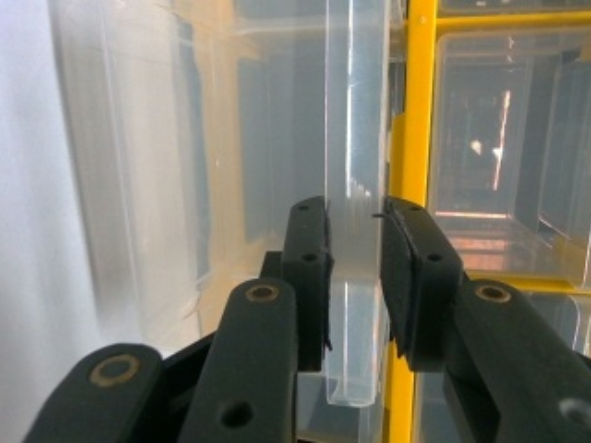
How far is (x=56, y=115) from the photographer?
13.5 centimetres

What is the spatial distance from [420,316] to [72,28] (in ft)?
0.470

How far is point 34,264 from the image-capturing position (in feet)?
0.424

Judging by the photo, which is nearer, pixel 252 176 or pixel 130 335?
pixel 130 335

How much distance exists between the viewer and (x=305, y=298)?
0.256 feet

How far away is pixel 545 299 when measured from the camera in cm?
18.8

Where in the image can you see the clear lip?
(355, 139)

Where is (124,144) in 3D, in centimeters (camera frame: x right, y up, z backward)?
(-6.8, 3.1, -16.5)

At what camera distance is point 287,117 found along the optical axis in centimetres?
20.5

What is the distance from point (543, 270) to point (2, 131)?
8.84 inches

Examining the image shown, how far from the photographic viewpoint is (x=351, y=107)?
0.292 feet

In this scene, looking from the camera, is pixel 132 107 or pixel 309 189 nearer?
pixel 132 107

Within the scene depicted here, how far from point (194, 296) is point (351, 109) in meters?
0.166

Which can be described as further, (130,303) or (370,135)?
(130,303)

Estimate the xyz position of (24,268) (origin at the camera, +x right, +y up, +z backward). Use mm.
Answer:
(-81, -14, -126)

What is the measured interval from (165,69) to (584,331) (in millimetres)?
234

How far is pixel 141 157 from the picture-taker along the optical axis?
176 mm

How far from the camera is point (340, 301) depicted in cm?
10.1
